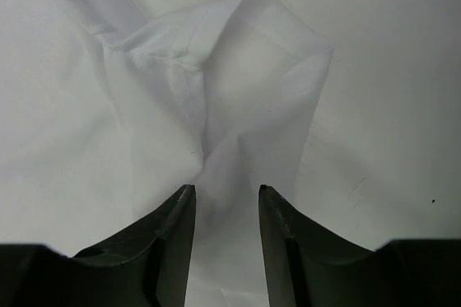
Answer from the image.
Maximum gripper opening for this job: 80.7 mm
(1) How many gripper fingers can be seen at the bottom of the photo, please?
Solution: Two fingers
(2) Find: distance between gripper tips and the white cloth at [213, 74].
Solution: Around 0.06 m.
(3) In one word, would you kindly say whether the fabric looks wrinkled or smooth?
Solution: Wrinkled
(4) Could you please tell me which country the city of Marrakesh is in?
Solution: Morocco
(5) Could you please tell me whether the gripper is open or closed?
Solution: The gripper is open.
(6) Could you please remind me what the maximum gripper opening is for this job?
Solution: 80.7 mm
